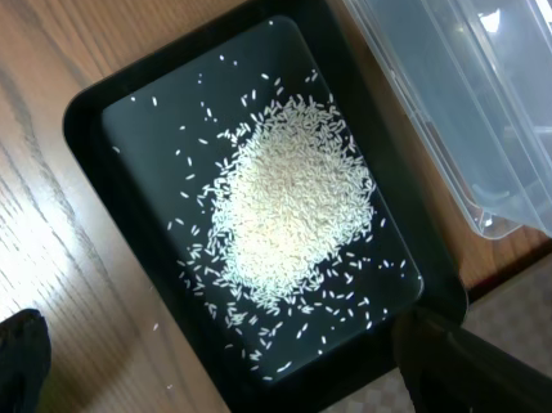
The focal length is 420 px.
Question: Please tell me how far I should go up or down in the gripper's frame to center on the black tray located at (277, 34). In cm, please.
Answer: 4 cm up.

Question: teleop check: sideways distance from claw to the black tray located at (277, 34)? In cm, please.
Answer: 4 cm right.

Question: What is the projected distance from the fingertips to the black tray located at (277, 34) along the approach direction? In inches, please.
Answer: About 10 in.

